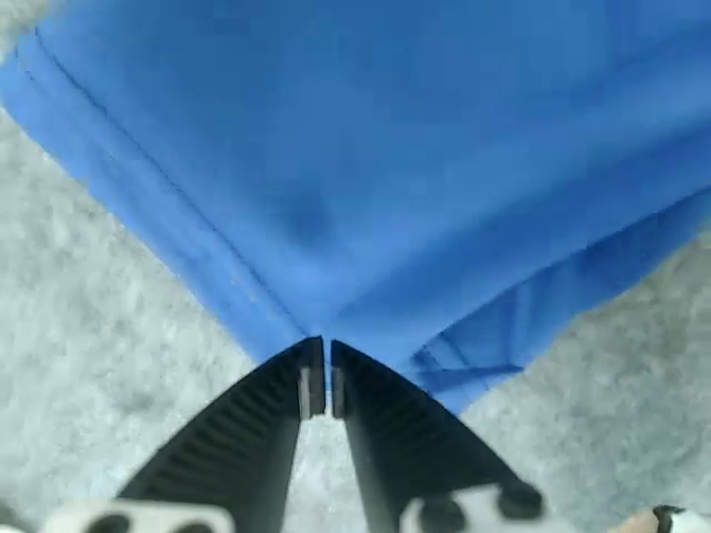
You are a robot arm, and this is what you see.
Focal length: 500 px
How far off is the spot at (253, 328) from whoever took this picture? 16.6 centimetres.
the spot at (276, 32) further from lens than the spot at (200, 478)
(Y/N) Y.
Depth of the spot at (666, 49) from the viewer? 13.4 centimetres.
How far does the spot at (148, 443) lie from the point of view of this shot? 18.4 centimetres.
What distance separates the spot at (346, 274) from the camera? 15.8 centimetres.
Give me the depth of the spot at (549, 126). 14.1 centimetres.
